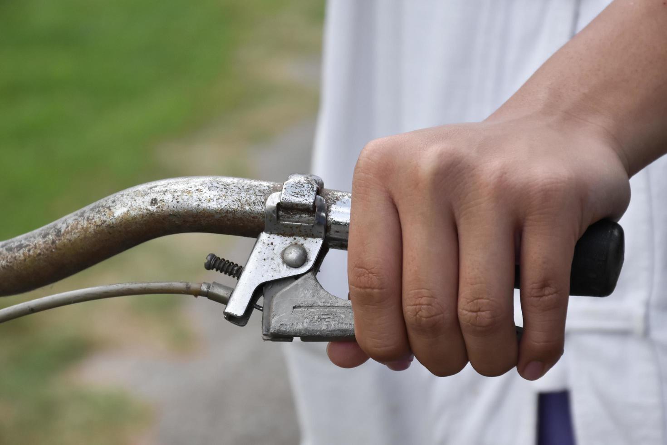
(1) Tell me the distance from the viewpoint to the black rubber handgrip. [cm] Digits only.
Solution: 39.3
